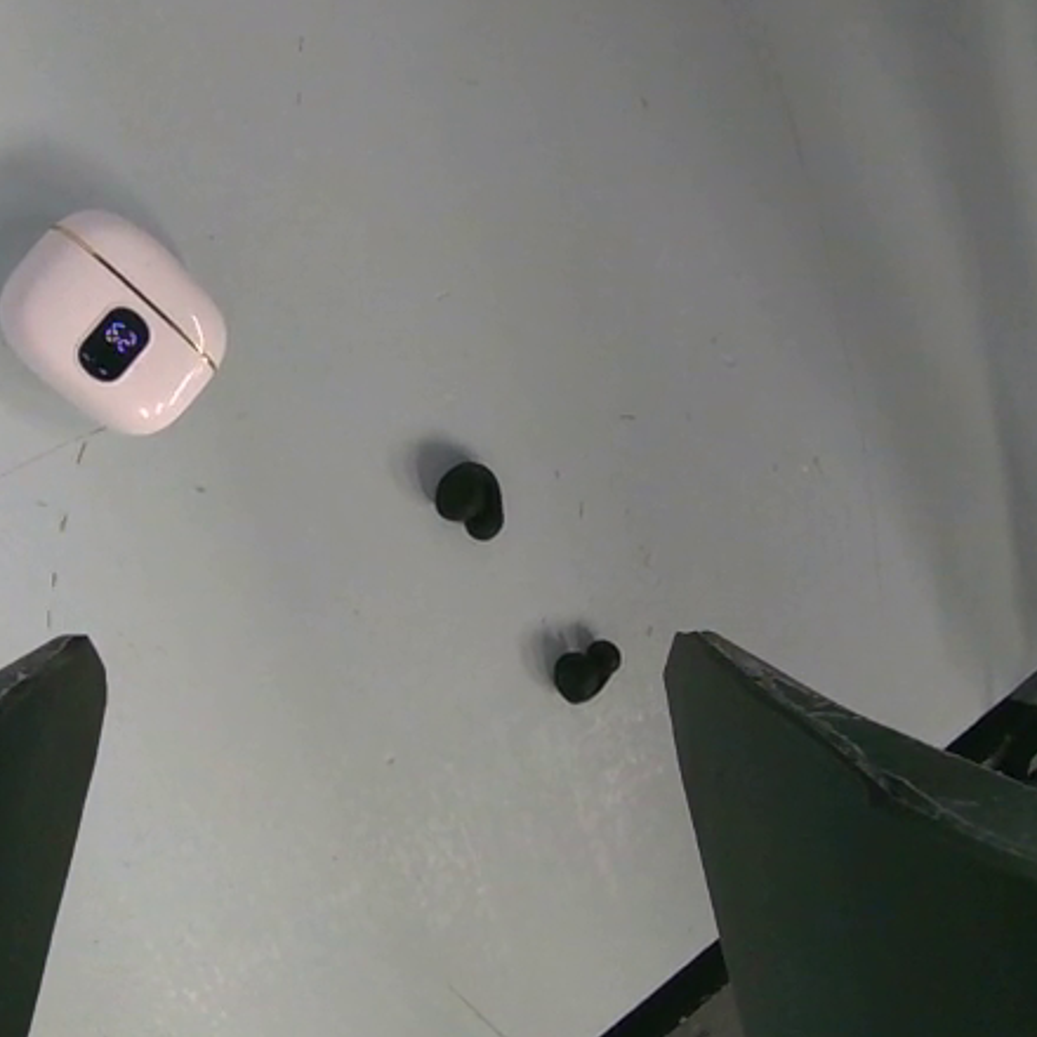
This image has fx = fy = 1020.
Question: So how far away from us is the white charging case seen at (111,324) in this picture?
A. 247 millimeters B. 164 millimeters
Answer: A

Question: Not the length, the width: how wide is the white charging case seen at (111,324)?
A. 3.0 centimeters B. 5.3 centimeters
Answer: B

